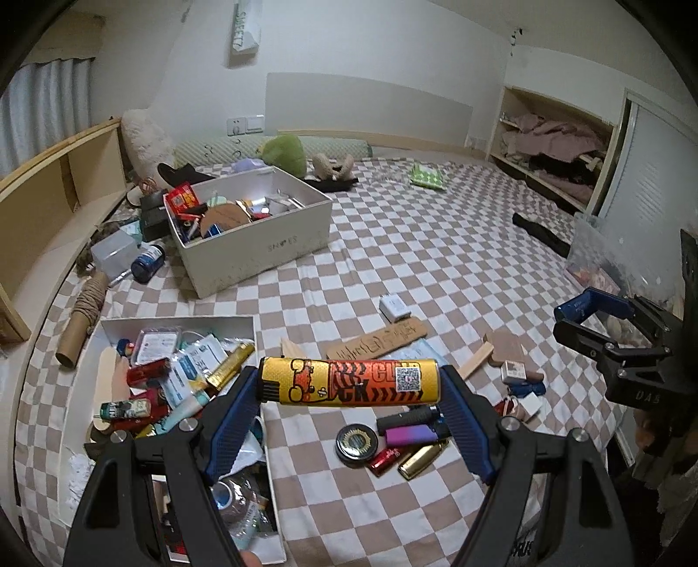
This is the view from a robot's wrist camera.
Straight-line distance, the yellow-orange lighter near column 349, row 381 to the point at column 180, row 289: 45.7 cm.
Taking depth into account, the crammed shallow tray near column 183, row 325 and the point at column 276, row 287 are 18.9 cm apart.
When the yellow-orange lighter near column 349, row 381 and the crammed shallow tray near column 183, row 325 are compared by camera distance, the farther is the crammed shallow tray.
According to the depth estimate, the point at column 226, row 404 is 7.9 cm from the camera.
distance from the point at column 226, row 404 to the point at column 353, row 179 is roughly 90.6 cm
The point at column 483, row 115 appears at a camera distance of 121.5 cm.
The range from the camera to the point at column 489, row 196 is 97.8 cm.
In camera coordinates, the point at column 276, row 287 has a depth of 47.9 cm.
